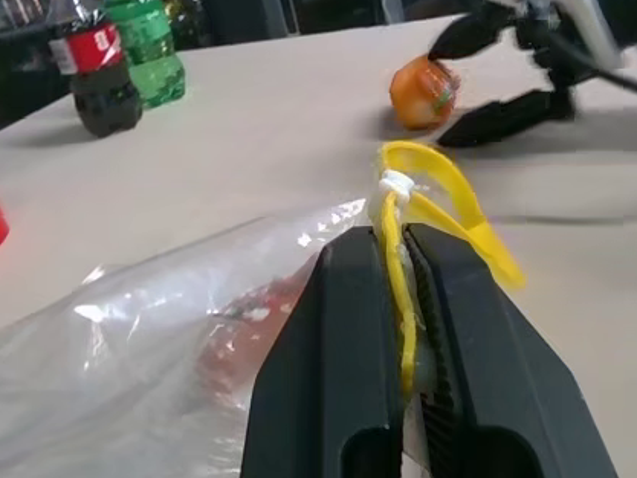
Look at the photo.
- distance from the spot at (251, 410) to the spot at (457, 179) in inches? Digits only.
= 3.6
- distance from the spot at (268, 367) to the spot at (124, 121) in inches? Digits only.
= 21.3
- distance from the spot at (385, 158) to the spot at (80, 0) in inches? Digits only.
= 19.2
